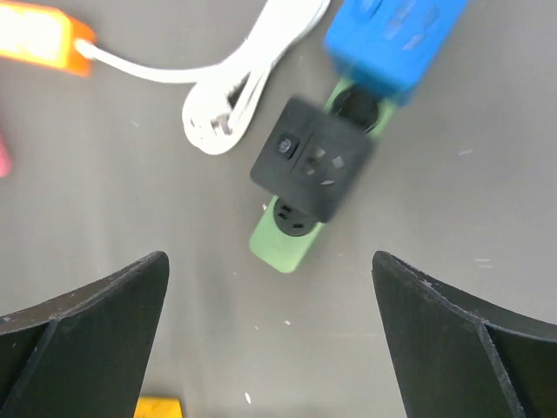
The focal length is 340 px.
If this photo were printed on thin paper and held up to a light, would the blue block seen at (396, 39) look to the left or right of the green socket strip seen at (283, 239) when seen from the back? left
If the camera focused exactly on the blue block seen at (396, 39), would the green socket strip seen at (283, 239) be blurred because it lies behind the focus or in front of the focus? behind the focus
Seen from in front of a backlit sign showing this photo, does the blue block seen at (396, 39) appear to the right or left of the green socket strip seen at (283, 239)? right
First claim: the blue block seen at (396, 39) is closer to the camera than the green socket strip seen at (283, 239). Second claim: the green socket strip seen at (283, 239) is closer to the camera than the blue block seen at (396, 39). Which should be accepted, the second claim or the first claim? the first claim
